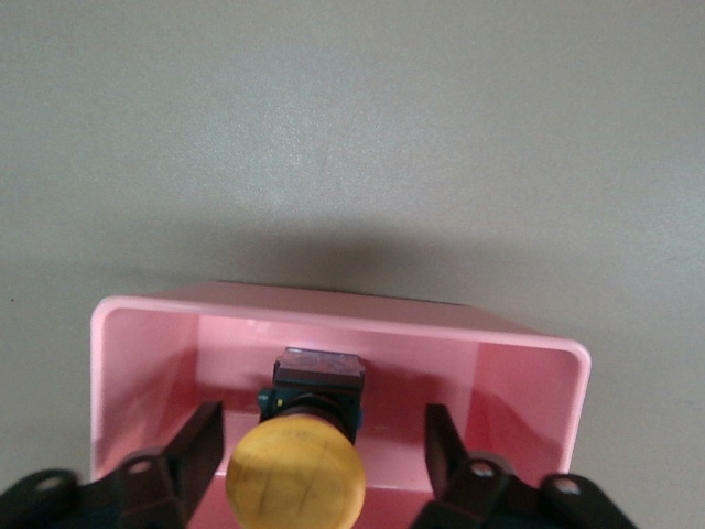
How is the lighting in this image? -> The lighting is soft and rather dim, with a faint sheen on the grey surface and a blurry shadow beside the bin.
At what distance from the camera does the yellow button seen at <295, 477> appear, in millimeters? Format: JSON -> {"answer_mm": 111}
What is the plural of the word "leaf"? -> The plural of "leaf" is "leaves".
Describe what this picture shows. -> A black two-fingered gripper is over a pink plastic bin on a plain grey surface, with a round yellow-topped object that has a dark body between the fingers.
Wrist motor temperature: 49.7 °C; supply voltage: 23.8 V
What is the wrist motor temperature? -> The wrist motor temperature is 49.7 °C.
How much is the distance from the spot at pixel <683, 144> to the yellow button seen at <295, 477>, in millimeters? Format: JSON -> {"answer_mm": 210}
